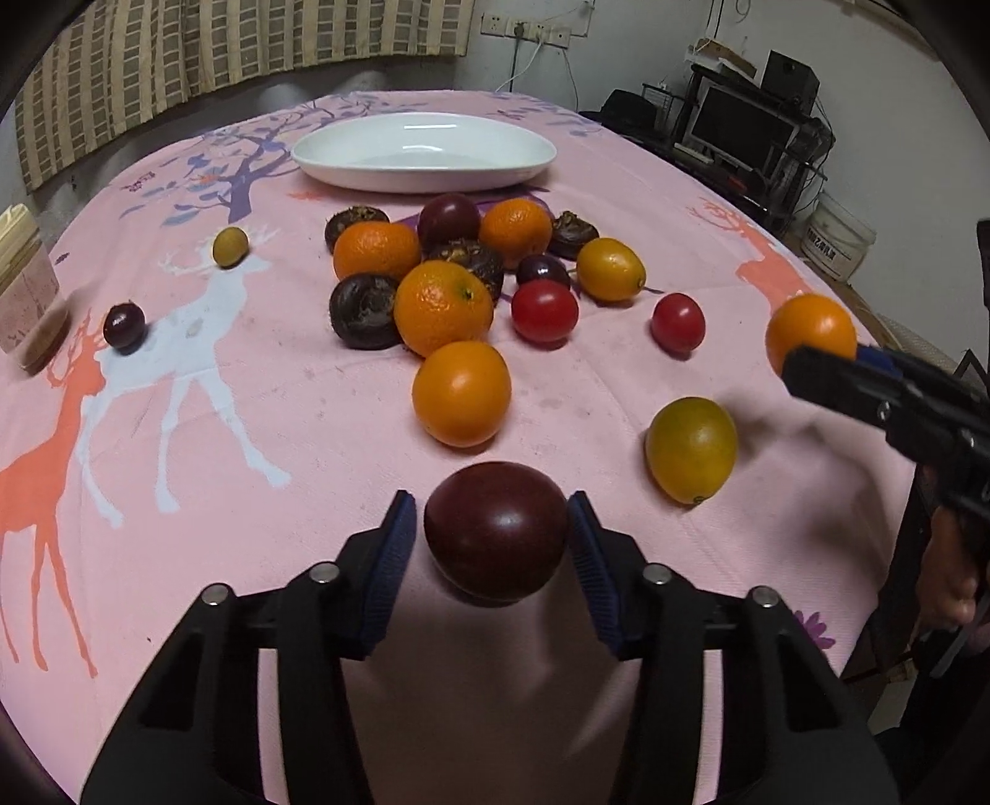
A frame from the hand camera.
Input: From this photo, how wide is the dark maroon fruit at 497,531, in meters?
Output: My estimate is 0.040 m.
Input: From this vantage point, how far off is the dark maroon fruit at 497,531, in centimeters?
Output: Its depth is about 9.1 cm.
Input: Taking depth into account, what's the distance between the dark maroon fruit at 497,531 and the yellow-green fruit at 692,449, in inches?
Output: It's about 3.1 in.
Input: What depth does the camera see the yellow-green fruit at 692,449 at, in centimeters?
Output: 12.2 cm, roughly.
